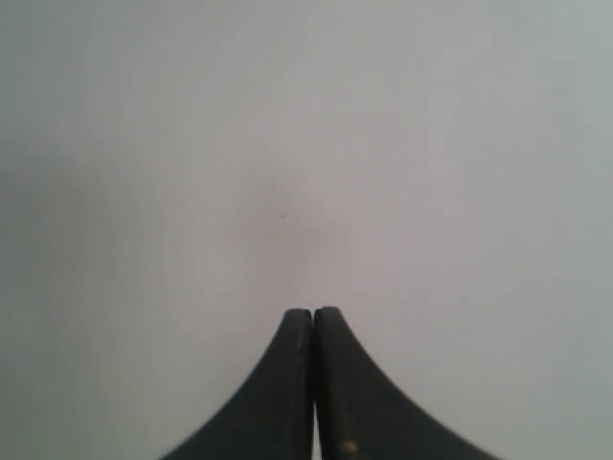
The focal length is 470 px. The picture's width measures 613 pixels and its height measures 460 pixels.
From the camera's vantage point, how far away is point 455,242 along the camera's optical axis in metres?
0.58

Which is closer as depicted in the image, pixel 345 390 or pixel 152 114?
pixel 345 390

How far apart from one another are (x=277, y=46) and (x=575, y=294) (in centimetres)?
45.9

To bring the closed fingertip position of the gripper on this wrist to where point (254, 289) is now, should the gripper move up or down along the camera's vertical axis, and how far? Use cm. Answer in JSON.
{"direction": "down", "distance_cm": 7.1}

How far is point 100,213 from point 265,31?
0.33m

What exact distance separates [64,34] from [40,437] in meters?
0.60

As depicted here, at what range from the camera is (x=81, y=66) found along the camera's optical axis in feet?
2.03

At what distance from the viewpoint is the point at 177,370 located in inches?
26.76

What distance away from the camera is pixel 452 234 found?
0.58 m

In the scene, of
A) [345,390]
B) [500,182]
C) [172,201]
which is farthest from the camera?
[172,201]

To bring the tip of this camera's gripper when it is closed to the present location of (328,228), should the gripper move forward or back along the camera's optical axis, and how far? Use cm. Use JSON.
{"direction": "forward", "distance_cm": 48.1}

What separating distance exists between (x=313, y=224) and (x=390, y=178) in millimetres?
112

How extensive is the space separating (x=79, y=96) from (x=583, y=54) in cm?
61.0

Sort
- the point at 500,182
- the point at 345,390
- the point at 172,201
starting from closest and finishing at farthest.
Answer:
the point at 345,390 < the point at 500,182 < the point at 172,201

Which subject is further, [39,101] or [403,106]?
[39,101]

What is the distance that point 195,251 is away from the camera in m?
0.64

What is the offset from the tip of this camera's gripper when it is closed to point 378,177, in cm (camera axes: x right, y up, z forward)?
(8.9, 7.6, 46.1)

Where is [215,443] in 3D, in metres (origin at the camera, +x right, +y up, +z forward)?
(-0.012, -0.032, 0.065)

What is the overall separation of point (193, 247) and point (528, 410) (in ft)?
1.55

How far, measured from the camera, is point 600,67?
513mm

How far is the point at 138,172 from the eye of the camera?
2.078 ft

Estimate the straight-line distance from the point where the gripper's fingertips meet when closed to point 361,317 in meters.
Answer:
0.51

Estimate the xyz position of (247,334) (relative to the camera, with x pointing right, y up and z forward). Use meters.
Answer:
(-0.079, -0.169, 0.648)

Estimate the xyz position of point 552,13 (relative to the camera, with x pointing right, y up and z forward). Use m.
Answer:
(0.266, 0.213, 0.513)

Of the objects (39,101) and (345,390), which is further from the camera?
(39,101)

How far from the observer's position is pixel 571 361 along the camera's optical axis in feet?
1.87

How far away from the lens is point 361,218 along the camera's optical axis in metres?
0.59
